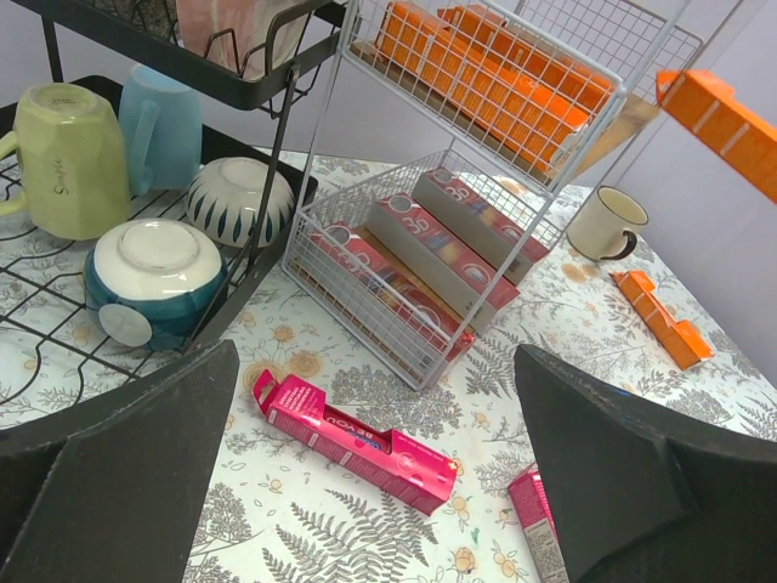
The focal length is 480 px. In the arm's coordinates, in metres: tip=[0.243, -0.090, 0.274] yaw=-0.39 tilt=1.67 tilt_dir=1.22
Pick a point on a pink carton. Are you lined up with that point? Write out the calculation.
Pink carton: at (390, 460)
Where the gripper would land, going straight down: (247, 578)
Gap right in the image ≈ 0.088 m
Gap up in the image ≈ 0.083 m
Image right, in the arm's axes = (cos(yaw), sin(yaw)) = (cos(-0.39), sin(-0.39)) = (0.925, -0.380)
Image up, in the arm's axes = (-sin(yaw), cos(yaw)) = (0.380, 0.925)
Move = gap right × image right + gap up × image up = 0.088 × (0.925, -0.380) + 0.083 × (0.380, 0.925) = (0.113, 0.043) m
New position = tip + move = (0.243, -0.090) + (0.113, 0.043) = (0.356, -0.047) m
Length of the move = √(0.113² + 0.043²) = 0.121 m
Lined up (within 0.02 m)? 0.121 ≥ 0.02, so no
